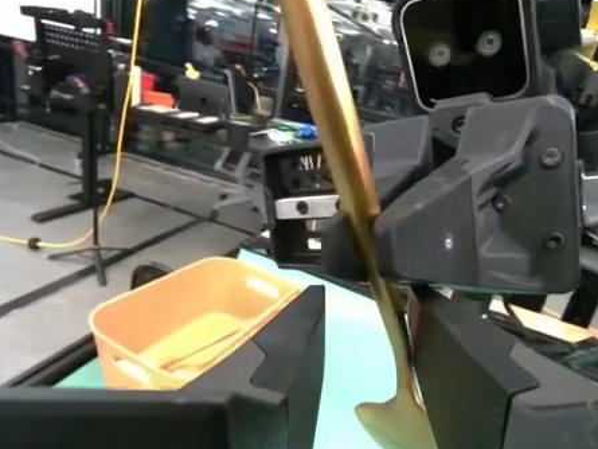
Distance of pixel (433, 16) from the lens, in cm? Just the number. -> 16.0
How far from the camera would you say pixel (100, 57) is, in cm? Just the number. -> 211.3
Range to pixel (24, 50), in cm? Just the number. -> 226.4
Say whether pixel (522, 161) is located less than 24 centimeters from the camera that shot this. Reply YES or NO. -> YES
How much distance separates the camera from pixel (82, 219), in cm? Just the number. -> 278.0
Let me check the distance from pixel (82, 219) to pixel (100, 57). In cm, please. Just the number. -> 109.1
